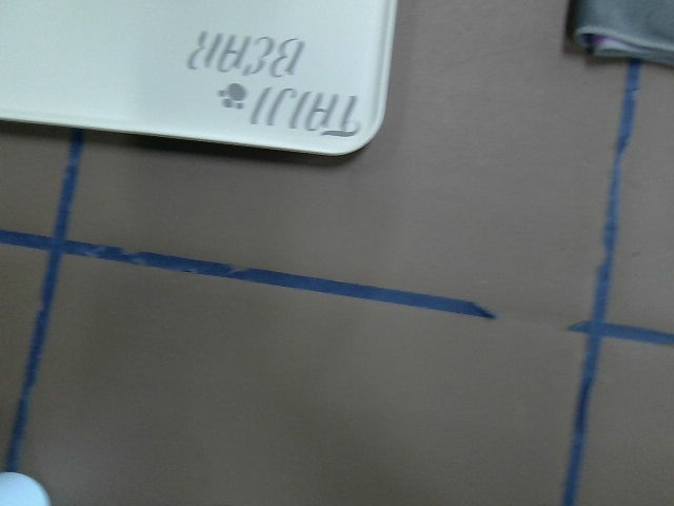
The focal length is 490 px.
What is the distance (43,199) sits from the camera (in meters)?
0.35

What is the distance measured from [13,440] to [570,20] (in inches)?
20.15

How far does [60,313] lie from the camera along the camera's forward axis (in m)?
0.35

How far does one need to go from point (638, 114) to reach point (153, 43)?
0.36 m

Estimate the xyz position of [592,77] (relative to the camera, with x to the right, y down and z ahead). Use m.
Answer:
(0.190, -0.130, 0.365)

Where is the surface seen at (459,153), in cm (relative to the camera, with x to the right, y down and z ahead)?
(9.0, -7.3, 36.1)

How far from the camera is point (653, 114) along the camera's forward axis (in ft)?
1.19

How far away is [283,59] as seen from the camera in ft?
1.18

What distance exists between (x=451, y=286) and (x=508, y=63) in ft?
0.56

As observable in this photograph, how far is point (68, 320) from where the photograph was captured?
351 mm

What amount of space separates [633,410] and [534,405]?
2.86 inches

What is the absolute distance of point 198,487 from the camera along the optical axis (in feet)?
1.13

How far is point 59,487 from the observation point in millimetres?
344

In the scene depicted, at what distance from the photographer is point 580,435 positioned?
351 mm

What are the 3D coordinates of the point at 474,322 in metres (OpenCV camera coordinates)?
(0.099, 0.051, 0.354)

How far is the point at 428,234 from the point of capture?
1.171ft

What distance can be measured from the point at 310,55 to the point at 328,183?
9.6 cm
